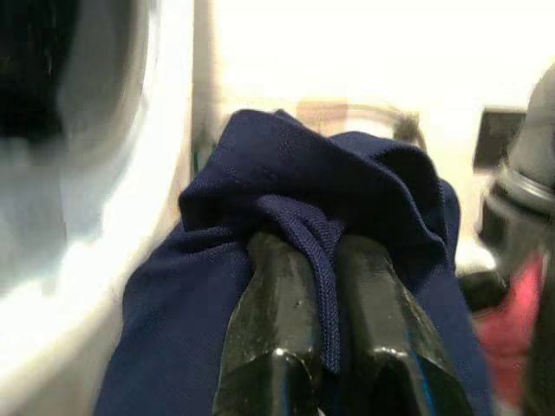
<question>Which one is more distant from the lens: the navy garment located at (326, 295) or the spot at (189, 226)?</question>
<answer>spot at (189, 226)</answer>
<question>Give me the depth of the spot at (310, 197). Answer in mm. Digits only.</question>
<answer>86</answer>
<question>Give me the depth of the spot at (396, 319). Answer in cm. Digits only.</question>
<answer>6.0</answer>
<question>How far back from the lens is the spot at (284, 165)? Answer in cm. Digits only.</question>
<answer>8.7</answer>
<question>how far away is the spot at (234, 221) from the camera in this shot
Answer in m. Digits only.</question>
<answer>0.095</answer>
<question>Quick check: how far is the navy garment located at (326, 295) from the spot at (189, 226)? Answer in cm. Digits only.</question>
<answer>5.8</answer>
